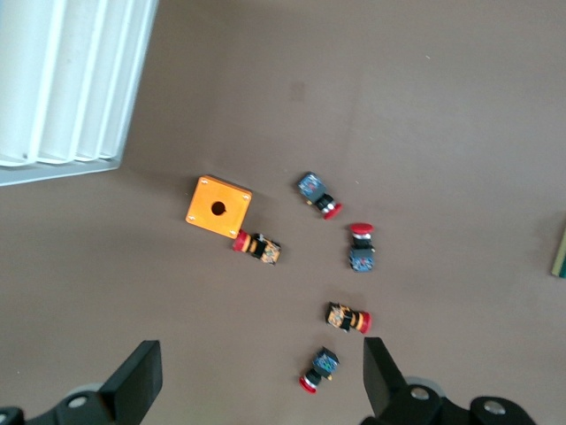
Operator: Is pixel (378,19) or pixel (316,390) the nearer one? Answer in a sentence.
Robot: Pixel (378,19) is closer.
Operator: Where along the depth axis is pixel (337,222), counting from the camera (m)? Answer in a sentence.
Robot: The camera is 0.585 meters from pixel (337,222).
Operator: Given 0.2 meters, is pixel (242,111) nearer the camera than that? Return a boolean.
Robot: false
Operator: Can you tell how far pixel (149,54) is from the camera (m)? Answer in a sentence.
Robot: That's 0.515 meters.
